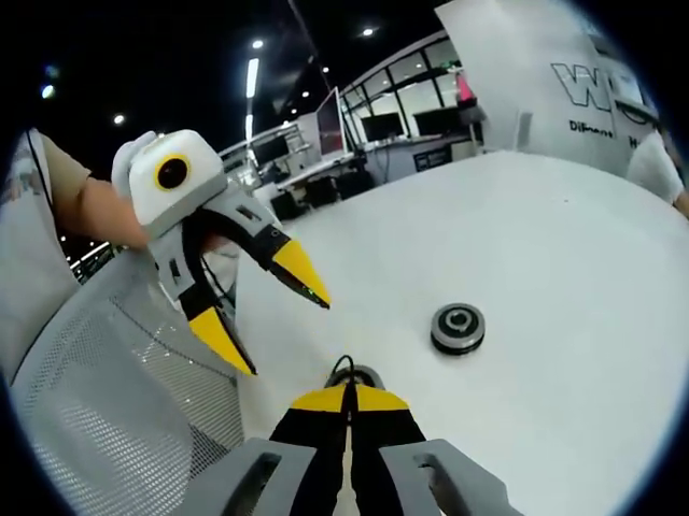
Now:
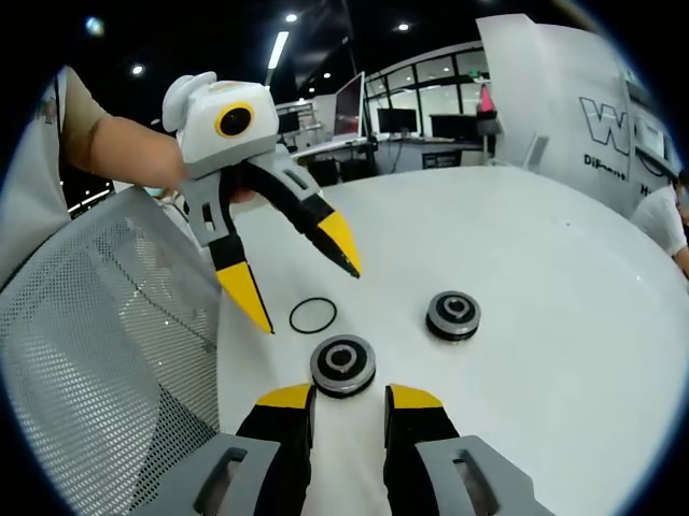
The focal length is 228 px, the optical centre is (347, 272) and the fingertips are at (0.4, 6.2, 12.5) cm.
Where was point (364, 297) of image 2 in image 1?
[365, 322]
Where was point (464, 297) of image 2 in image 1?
[466, 308]
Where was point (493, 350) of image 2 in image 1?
[500, 357]
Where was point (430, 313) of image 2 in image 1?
[433, 331]
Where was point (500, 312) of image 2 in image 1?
[505, 315]
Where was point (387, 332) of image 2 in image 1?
[391, 355]
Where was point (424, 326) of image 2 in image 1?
[430, 344]
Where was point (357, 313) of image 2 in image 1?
[357, 339]
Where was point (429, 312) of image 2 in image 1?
[432, 330]
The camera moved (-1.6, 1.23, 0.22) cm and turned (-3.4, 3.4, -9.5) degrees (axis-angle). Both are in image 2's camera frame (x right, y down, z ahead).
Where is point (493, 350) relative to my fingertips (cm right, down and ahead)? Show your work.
Match in image 1: (500, 357)
Lens distortion: large, but it has little effect on this depth
Corrected for the turn = (500, 357) rotated by (3.4, -3.4, 9.5) degrees = (464, 361)
Parallax in x = 464 - 493 = -29 px
Pixels from centre = 464 - 347 = 117 px
Depth = (focal length · move right - pixels from centre · move ahead) / parallax = (228 · (-1.6) - 117 · 0.22) / (-29) = (-364.8 - 25.74) / (-29) = -390.54 / (-29) = 13.5 cm
Right of the camera ≈ 10.7 cm
Down from the camera ≈ 5.7 cm
Offset = (right, down, depth) - fingertips = (10.7, 5.7, 13.5) - (0.4, 6.2, 12.5) = (10.3, -0.5, 1.0) cm
Between the fingers? no
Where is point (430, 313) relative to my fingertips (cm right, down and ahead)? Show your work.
Match in image 1: (433, 331)
Lens distortion: small
Corrected for the turn = (433, 331) rotated by (3.4, -3.4, 9.5) degrees = (407, 328)
Parallax in x = 407 - 430 = -23 px
Pixels from centre = 407 - 347 = 60 px
Depth = (focal length · move right - pixels from centre · move ahead) / parallax = (228 · (-1.6) - 60 · 0.22) / (-23) = (-364.8 - 13.2) / (-23) = -378 / (-23) = 16.4 cm
Right of the camera ≈ 6.3 cm
Down from the camera ≈ 3.1 cm
Offset = (right, down, depth) - fingertips = (6.3, 3.1, 16.4) - (0.4, 6.2, 12.5) = (5.9, -3.1, 3.9) cm
Between the fingers? no
